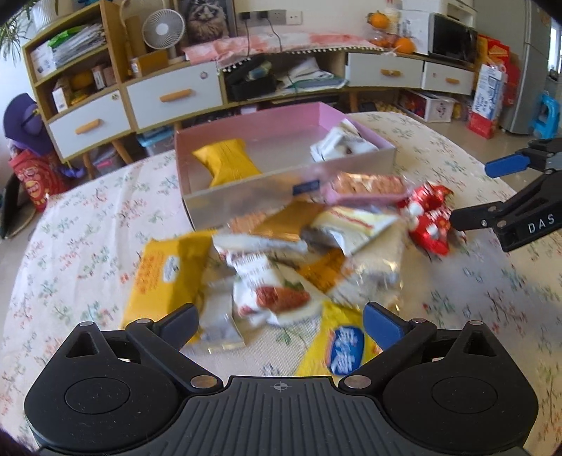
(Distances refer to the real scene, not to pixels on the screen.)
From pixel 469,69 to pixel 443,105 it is 0.340 m.
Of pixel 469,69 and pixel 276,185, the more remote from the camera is pixel 469,69.
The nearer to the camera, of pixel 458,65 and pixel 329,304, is pixel 329,304.
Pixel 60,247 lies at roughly 0.270 m from the camera.
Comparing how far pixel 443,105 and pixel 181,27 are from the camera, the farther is pixel 443,105.
